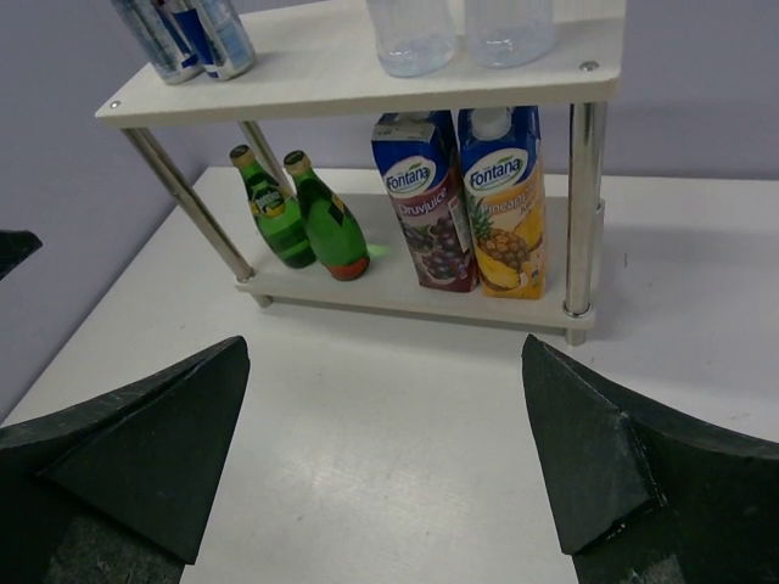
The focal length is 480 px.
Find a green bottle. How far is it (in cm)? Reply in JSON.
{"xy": [334, 231], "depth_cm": 57.9}
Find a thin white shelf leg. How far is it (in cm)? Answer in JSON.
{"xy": [588, 116], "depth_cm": 33.6}
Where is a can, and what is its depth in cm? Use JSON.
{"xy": [172, 55], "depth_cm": 45.8}
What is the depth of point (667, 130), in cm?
64.9
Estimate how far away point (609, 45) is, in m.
0.327
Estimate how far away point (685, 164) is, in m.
0.679
